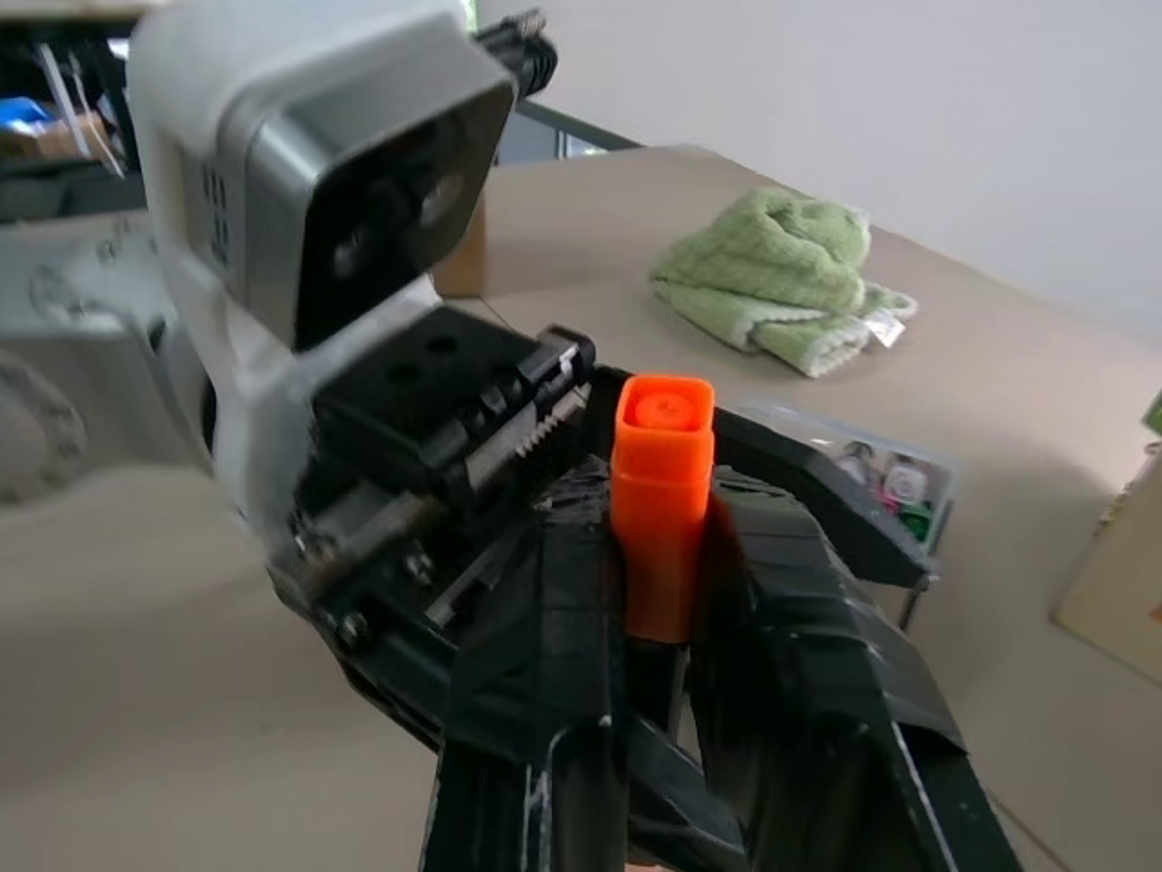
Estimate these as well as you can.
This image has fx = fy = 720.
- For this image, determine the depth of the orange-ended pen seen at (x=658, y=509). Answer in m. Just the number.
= 0.078
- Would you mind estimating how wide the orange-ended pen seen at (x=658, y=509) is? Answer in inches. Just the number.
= 0.4
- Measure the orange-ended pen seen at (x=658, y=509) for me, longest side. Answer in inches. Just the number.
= 1.2
